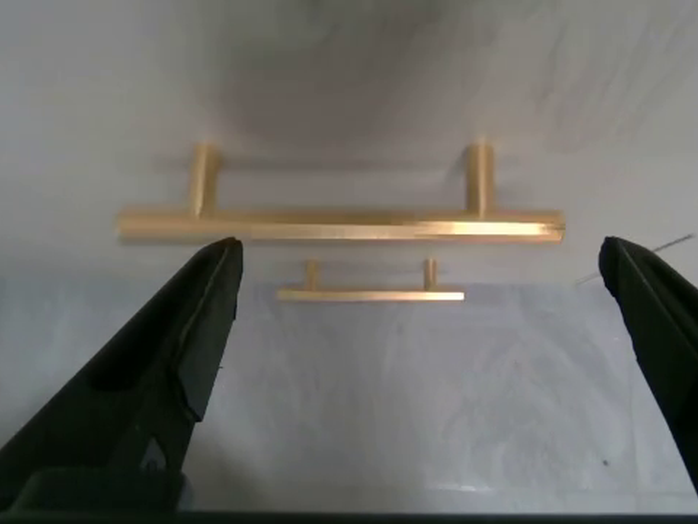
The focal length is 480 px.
the spot at pixel (x=355, y=470) distance to camera ... 22 inches.
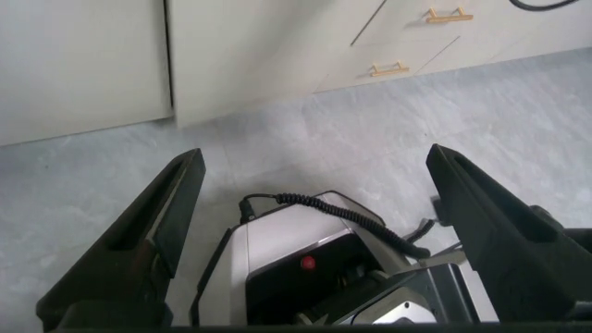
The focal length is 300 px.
the spot at pixel (x=326, y=171) distance to camera ... 37 inches.
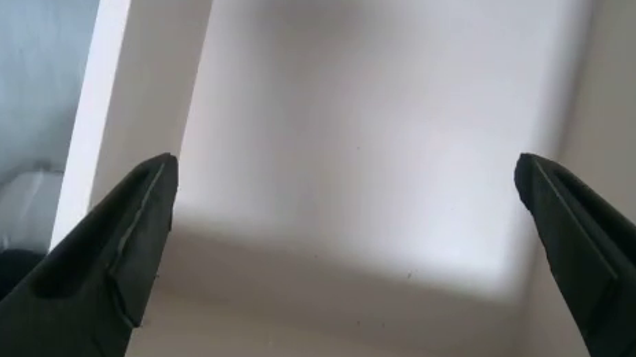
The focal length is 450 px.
the spot at pixel (x=484, y=253) distance to camera ... 15 inches.
